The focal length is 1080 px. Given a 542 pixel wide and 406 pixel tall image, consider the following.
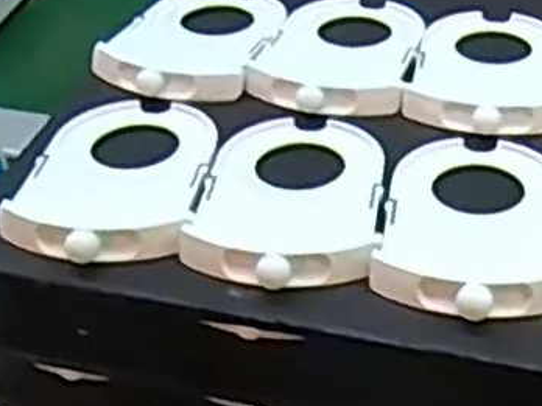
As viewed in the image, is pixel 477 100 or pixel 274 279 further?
pixel 477 100

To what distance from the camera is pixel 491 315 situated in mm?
295

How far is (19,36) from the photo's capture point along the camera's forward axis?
0.751 metres

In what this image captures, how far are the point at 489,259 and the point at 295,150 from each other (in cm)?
8.5

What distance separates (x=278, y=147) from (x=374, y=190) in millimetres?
43

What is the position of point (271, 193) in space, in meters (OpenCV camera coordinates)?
(0.000, -0.003, 0.343)

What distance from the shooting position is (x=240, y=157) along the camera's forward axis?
35.9 centimetres

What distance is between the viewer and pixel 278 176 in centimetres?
35.0

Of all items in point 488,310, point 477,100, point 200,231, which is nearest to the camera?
point 488,310

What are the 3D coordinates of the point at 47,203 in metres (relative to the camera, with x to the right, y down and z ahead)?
(-0.069, 0.000, 0.342)

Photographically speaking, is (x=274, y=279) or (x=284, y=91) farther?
(x=284, y=91)

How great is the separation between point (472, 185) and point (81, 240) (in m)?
0.122

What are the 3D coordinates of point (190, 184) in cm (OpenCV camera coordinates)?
(-2.5, -0.6, 34.7)

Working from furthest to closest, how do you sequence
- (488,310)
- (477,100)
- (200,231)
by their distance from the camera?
1. (477,100)
2. (200,231)
3. (488,310)

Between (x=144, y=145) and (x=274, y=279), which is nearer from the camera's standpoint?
(x=274, y=279)

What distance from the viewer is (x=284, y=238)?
31.9cm

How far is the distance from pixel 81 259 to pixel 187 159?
0.178 ft

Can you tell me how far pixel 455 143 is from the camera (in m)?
0.358

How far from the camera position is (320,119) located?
375mm

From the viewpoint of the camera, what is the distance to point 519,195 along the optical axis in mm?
335

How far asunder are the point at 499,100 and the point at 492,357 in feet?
0.361

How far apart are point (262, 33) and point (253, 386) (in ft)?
0.454

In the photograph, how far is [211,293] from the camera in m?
0.316
